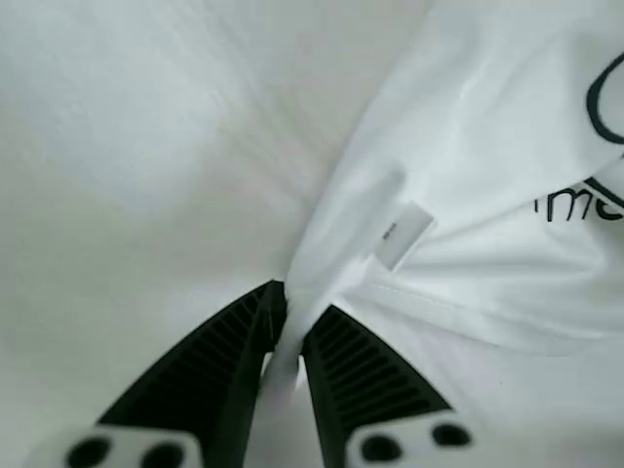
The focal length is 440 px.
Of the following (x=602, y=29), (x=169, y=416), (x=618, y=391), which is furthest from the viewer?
(x=618, y=391)

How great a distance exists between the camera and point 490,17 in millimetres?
139

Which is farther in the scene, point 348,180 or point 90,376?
point 90,376

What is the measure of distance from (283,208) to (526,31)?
101mm

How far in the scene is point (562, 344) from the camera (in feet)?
0.61

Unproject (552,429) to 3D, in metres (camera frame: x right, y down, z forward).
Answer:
(0.122, 0.098, 0.215)

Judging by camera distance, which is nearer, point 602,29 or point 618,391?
point 602,29

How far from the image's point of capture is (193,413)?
0.274 ft

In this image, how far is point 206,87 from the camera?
6.14 inches

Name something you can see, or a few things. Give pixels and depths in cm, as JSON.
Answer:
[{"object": "small sewn label", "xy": [402, 233], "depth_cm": 15.3}, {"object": "white shirt", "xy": [468, 128], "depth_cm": 15.1}]

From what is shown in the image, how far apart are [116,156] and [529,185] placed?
0.15m

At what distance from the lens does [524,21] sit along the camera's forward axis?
140mm

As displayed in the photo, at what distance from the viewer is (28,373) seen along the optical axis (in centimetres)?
21.0

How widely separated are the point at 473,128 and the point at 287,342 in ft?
0.31

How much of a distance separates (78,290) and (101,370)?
0.04 meters

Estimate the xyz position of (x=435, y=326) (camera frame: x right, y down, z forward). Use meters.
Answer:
(0.055, 0.040, 0.182)

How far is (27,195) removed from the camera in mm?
173

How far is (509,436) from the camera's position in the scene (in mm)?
219
